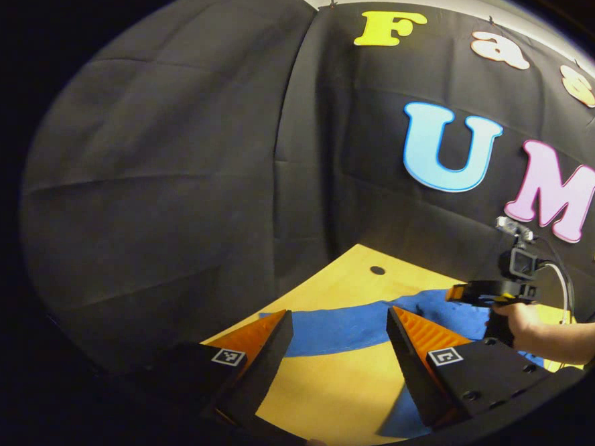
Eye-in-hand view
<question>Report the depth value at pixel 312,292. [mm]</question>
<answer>518 mm.</answer>
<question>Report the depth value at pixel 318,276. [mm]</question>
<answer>594 mm.</answer>
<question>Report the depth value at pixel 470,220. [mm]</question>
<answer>525 mm.</answer>
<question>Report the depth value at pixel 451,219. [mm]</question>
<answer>567 mm.</answer>
